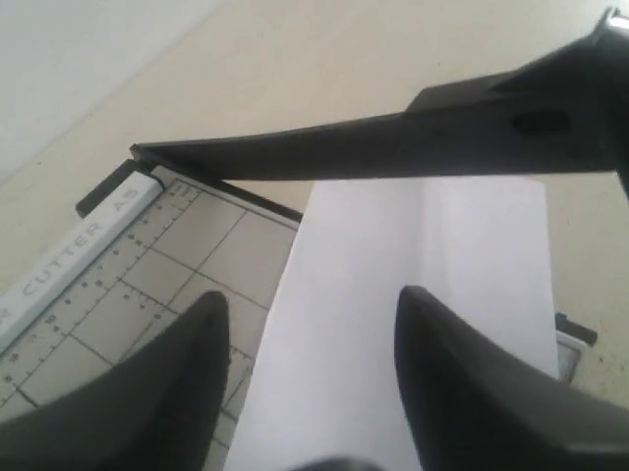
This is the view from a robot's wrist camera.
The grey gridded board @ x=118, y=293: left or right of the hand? Left
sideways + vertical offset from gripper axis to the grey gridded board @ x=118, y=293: Left 8.9 centimetres, then down 3.9 centimetres
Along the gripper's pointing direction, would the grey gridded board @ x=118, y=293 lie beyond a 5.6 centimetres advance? Yes
